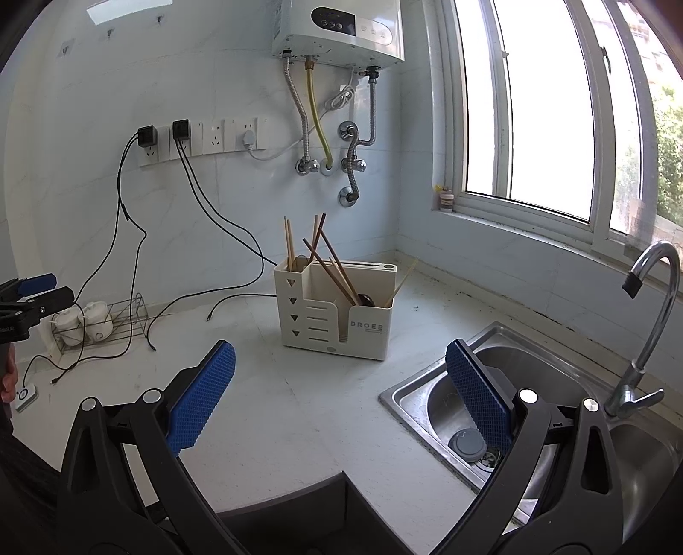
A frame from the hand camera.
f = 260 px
Give me the range from the camera to the steel sink at pixel 446,409.
1. 324 mm
2. 222 mm
3. 471 mm
3.
the dark spoon at pixel 366,300 or the surface at 342,115 nearer to camera
1. the surface at 342,115
2. the dark spoon at pixel 366,300
2.
What distance separates the surface at 459,429 from the camera?
1. 442 mm
2. 256 mm
3. 760 mm
1.
Do you think the surface at 442,97 or the surface at 144,97 is closer to the camera?
1. the surface at 442,97
2. the surface at 144,97
2.
How far is the surface at 342,115 away from the steel sink at pixel 446,409?
1. 1215 mm
2. 820 mm
2.
Is the surface at 390,92 or is the surface at 533,109 the farther one from the camera?
1. the surface at 390,92
2. the surface at 533,109
1.
Where along the depth axis is the surface at 192,71, counting from the camera?
1. 437 mm
2. 688 mm
1.
